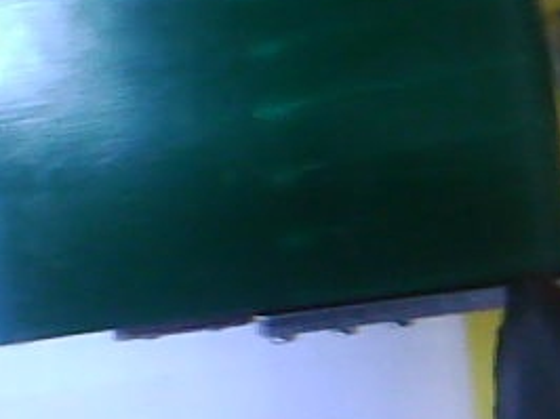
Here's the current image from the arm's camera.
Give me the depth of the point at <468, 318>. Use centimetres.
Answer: about 32.3 cm
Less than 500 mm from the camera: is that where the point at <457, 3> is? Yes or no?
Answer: yes
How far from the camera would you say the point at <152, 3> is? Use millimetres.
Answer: about 229 mm
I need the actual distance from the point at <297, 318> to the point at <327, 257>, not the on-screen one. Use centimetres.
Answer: about 1.6 cm
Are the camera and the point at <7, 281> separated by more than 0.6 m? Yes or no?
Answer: no
